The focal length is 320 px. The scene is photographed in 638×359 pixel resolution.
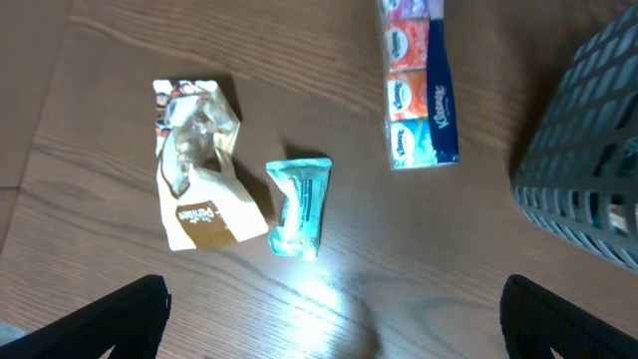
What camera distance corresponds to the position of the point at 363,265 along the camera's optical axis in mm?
419

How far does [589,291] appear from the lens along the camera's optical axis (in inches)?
15.24

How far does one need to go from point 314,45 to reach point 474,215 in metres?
0.299

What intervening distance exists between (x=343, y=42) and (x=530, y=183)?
0.276 meters

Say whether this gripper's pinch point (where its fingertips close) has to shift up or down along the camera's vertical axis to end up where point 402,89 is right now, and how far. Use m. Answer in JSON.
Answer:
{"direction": "up", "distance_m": 0.133}

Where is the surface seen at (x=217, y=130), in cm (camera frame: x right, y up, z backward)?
(-13.0, 6.3, -40.8)

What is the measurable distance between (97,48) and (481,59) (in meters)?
0.529

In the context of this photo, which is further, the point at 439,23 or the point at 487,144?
the point at 487,144

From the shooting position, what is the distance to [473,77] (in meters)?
0.402

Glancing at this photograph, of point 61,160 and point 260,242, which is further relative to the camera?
point 61,160

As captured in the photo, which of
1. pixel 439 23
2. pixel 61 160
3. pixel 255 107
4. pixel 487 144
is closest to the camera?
pixel 439 23

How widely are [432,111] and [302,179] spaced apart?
16.2 cm

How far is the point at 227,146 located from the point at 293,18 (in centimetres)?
19.1

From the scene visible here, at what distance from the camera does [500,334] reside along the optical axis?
399 mm

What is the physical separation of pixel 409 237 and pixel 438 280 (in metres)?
0.065

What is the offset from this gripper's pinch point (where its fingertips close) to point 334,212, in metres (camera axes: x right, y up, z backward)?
(0.019, -0.009, -0.327)

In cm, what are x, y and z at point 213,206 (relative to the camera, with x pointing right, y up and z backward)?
(-12.9, -3.3, -38.9)

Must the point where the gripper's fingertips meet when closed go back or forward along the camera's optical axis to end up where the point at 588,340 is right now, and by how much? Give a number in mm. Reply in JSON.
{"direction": "back", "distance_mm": 33}

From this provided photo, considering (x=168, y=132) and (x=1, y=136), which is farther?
(x=1, y=136)

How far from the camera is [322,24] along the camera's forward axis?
1.390 ft

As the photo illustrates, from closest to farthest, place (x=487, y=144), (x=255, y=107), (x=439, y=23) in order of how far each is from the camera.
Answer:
(x=439, y=23), (x=487, y=144), (x=255, y=107)

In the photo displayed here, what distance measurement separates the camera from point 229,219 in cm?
39.4

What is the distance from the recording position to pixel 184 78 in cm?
44.6

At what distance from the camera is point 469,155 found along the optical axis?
15.86 inches

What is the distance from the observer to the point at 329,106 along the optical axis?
1.387ft

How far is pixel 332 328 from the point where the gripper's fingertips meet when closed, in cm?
36.7

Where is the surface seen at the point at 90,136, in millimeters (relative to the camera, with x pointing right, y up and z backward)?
(-334, 63, -464)
